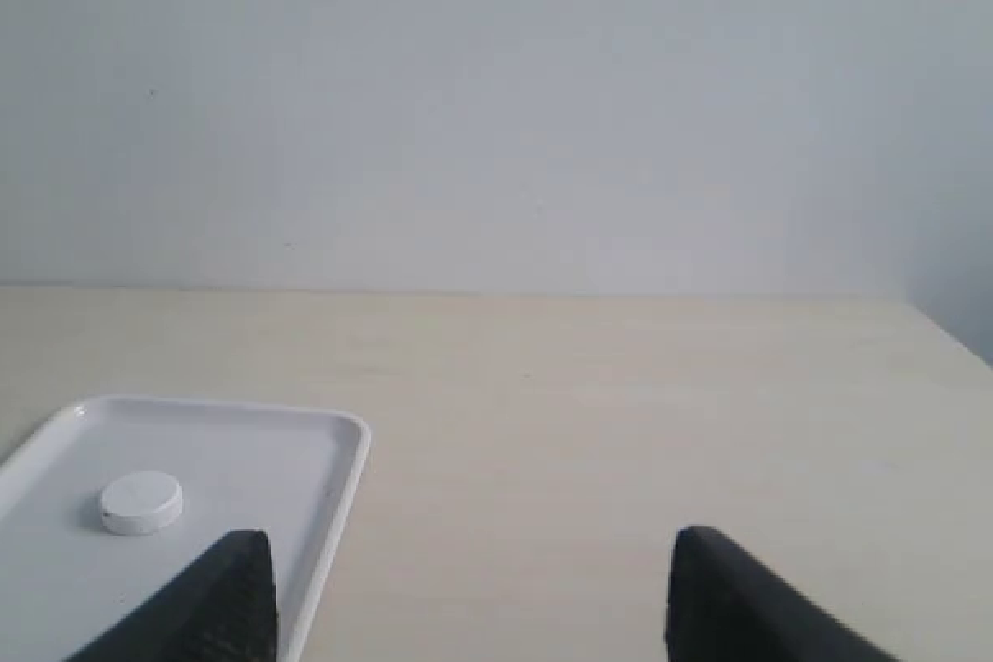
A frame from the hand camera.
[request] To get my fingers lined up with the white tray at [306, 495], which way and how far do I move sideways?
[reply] 0.087 metres left.
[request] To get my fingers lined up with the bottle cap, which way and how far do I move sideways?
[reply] 0.165 metres left.
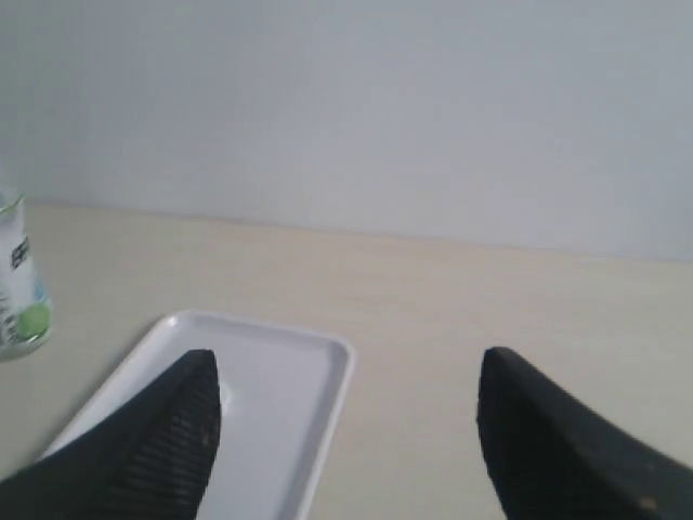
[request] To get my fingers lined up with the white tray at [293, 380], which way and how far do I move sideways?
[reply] 0.043 metres left.
